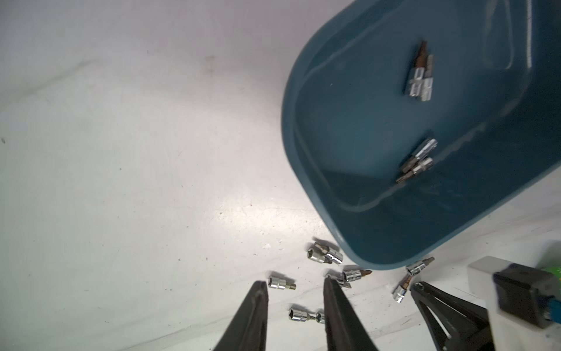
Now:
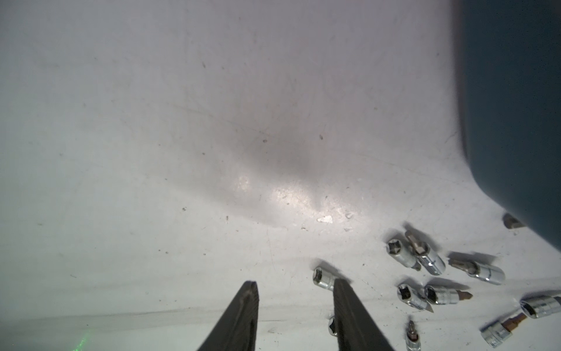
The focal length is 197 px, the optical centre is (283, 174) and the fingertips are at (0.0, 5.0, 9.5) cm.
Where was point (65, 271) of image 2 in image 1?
[101, 319]
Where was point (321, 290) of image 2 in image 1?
[277, 291]
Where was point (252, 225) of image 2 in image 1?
[223, 259]
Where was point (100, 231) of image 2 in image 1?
[126, 286]
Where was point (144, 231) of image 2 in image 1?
[154, 279]
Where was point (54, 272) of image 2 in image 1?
[93, 322]
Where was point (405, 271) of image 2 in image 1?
[324, 265]
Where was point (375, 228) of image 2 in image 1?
[297, 244]
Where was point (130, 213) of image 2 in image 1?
[145, 270]
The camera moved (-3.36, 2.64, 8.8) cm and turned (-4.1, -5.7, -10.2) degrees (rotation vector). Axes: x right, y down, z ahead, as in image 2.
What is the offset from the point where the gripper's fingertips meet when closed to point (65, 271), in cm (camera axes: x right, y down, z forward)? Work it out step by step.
Match in image 1: (101, 319)
Lens distortion: small
Without the rotation = (101, 319) rotated by (4.1, 5.7, 10.2) degrees = (122, 260)
Disparity in x = 122 − 65 = 57 px
Pixels from centre = 122 − 283 = -161 px
Depth = (focal length × move right − pixels from centre × move ahead) ÷ disparity = (197 × (-3.36) − (-161) × 8.8) ÷ 57 = (-661.92 − (-1416.8)) ÷ 57 = 754.88 ÷ 57 = 13.2 cm
Right of the camera ≈ -14.8 cm
Down from the camera ≈ 6.2 cm
From the fingertips = (right, down, depth) − fingertips = (-14.8, 6.2, 13.2) − (0.0, 5.0, 9.5) = (-14.8, 1.2, 3.7) cm
Would the fingertips close on that exact spot? no
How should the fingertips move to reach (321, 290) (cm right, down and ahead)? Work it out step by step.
Match in image 1: (277, 291)
Lens distortion: small
Without the rotation = (277, 291) rotated by (4.1, 5.7, 10.2) degrees = (278, 271)
Disparity in x = 278 − 321 = -43 px
Pixels from centre = 278 − 283 = -5 px
Depth = (focal length × move right − pixels from centre × move ahead) ÷ disparity = (197 × (-3.36) − (-5) × 8.8) ÷ (-43) = (-661.92 − (-44)) ÷ (-43) = -617.92 ÷ (-43) = 14.4 cm
Right of the camera ≈ 2.7 cm
Down from the camera ≈ 8.0 cm
From the fingertips = (right, down, depth) − fingertips = (2.7, 8.0, 14.4) − (0.0, 5.0, 9.5) = (2.7, 3.0, 4.9) cm
Would the fingertips close on that exact spot? no
